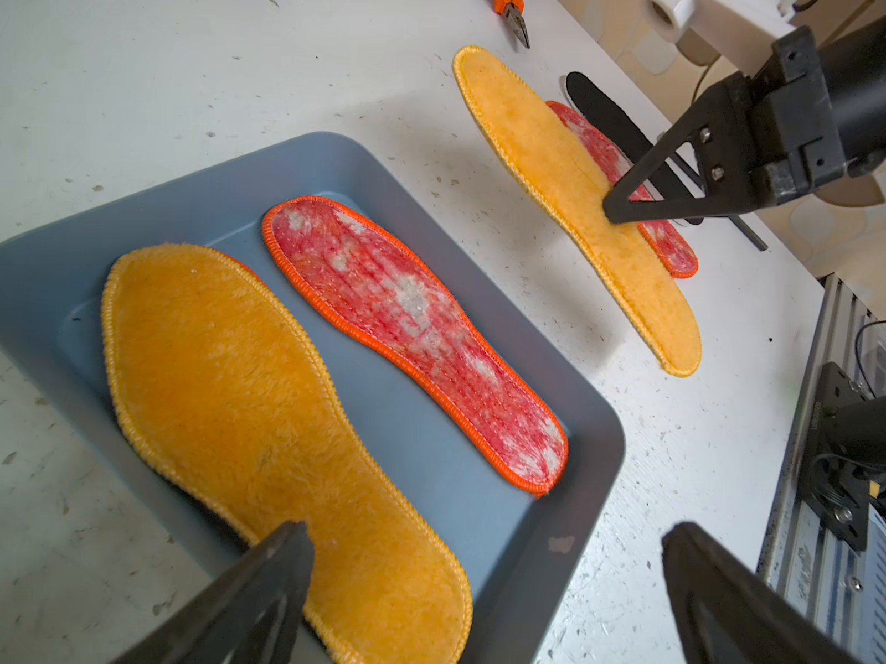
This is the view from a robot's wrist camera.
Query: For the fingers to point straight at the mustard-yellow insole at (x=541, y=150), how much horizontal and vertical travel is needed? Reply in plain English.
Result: The offset is 3.3 cm right and 7.7 cm up.
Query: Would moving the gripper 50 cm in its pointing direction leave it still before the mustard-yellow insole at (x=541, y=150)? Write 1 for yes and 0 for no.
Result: 0
